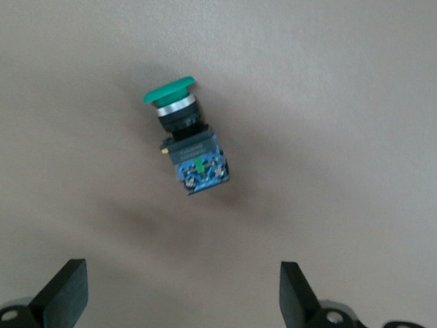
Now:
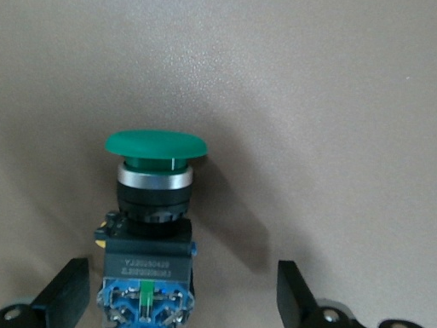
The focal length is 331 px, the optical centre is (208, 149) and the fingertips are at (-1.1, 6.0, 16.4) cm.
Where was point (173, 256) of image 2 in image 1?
[203, 140]
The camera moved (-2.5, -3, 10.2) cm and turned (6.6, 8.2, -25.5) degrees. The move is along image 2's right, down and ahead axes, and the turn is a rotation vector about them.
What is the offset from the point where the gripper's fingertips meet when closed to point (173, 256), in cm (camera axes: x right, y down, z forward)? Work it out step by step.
Same point in image 1: (203, 140)
Lens distortion: small
With the camera's turn undone = (203, 140) rotated by (-6.6, -8.2, 25.5) degrees = (153, 165)
Parallax in y = 165 - 256 = -91 px
Pixels from centre = 165 - 149 = 16 px
Depth = (focal length × move down - pixels from centre × move ahead) / parallax = (331 × (-3) - 16 × 10.2) / (-91) = (-993 - 163.2) / (-91) = -1156.2 / (-91) = 12.7 cm
Right of the camera = (x - centre x) × depth / focal length = (173 - 208) × 12.7 / 331 = -1.3 cm
Down from the camera = (y - centre y) × depth / focal length = (256 - 149) × 12.7 / 331 = 4.1 cm
Offset = (right, down, depth) - fingertips = (-1.3, 4.1, 12.7) - (-1.1, 6.0, 16.4) = (-0.2, -1.9, -3.7) cm
Is that point where the fingertips would close? no
